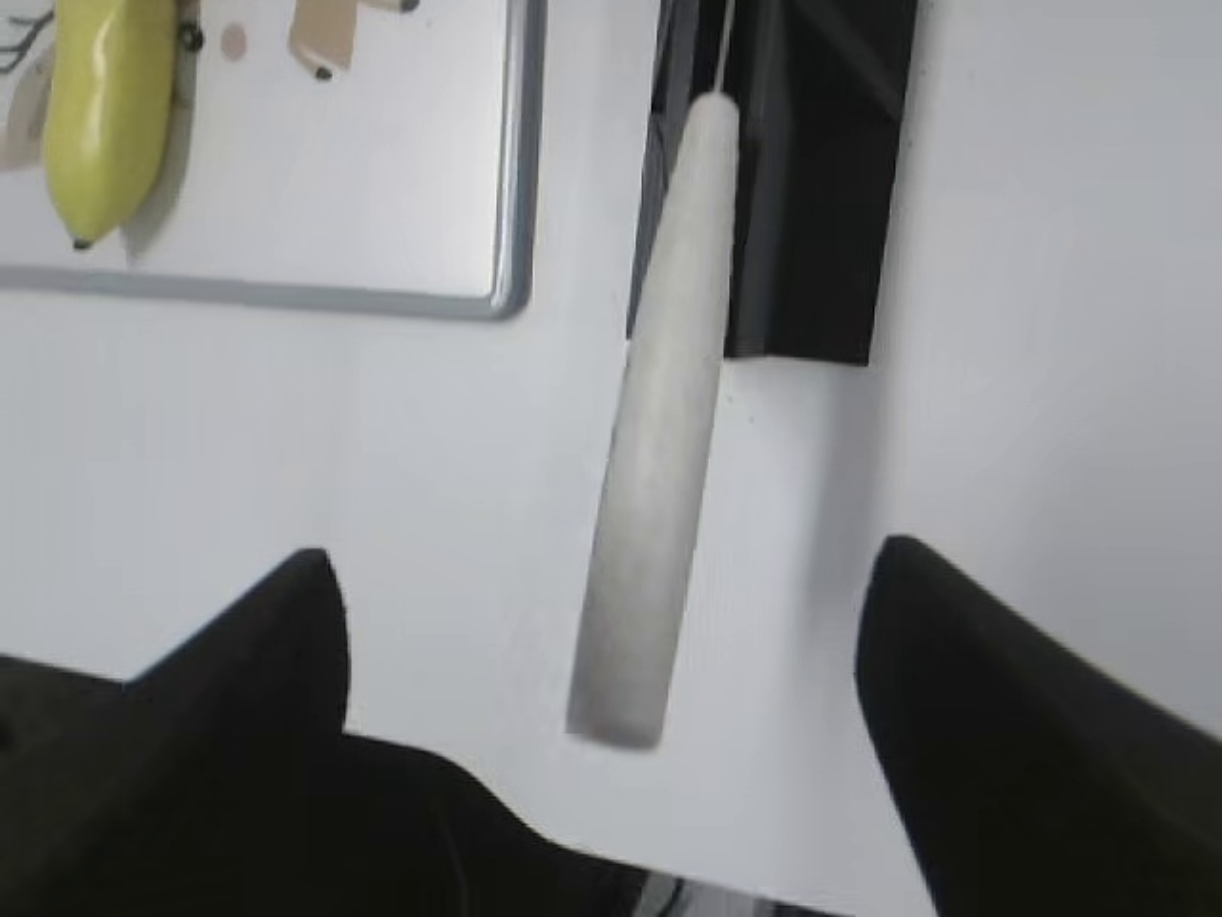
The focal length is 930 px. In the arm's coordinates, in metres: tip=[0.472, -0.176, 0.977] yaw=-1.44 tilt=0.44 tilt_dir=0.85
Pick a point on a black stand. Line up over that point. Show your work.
Black stand: pixel (814, 174)
Where the gripper would land: (681, 540)
Offset right in the picture ~ 0.013 m
Offset up in the picture ~ 0.084 m
Picture right, in the arm's axes = (cos(yaw), sin(yaw)) = (cos(-1.44), sin(-1.44)) = (0.130, -0.991)
Picture up, in the arm's axes = (-sin(yaw), cos(yaw)) = (0.991, 0.130)
Move = offset right * picture right + offset up * picture up = 0.013 * (0.130, -0.991) + 0.084 * (0.991, 0.130) = (0.085, -0.002) m
Target = tip + move = (0.472, -0.176) + (0.085, -0.002) = (0.557, -0.178) m
Length of the move = sqrt(0.085**2 + (-0.002)**2) = 0.085 m
Lined up already (within 0.02 m)? 0.085 >= 0.02, so no
